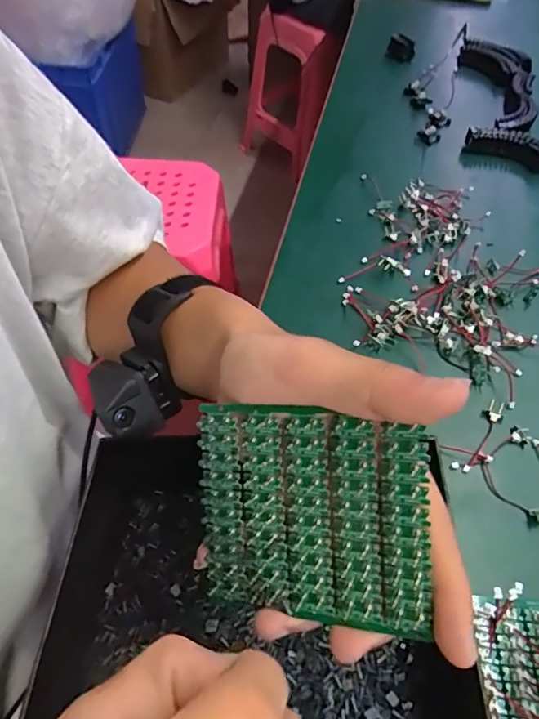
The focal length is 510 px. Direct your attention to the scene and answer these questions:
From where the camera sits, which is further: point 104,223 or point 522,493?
point 522,493

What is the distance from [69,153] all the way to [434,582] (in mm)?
254

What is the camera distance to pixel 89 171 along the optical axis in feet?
0.882

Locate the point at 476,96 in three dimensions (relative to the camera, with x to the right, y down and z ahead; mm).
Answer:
(303, -385, 742)

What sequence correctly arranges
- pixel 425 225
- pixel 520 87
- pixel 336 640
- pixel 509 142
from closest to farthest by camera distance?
pixel 336 640 → pixel 425 225 → pixel 509 142 → pixel 520 87

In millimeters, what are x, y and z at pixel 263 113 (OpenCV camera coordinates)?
(-21, -842, 1731)

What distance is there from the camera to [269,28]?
155.7cm

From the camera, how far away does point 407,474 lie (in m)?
0.175

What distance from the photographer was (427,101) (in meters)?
0.667

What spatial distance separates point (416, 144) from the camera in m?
0.620

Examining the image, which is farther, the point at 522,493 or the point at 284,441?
the point at 522,493

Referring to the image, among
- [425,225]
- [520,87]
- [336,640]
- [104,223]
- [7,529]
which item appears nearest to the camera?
[336,640]

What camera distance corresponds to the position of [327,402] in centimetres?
17.7

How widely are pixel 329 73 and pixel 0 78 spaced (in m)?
1.398

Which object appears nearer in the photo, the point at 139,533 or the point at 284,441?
the point at 284,441

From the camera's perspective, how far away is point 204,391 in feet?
0.905

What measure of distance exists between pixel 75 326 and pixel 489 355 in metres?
0.313

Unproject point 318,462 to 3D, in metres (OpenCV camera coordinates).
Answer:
(0.018, 0.038, 0.187)

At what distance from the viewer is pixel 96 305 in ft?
1.059

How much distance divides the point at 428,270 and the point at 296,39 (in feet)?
4.549

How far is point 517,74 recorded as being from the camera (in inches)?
28.21

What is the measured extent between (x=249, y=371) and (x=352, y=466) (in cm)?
5.1

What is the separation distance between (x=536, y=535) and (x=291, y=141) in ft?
5.287
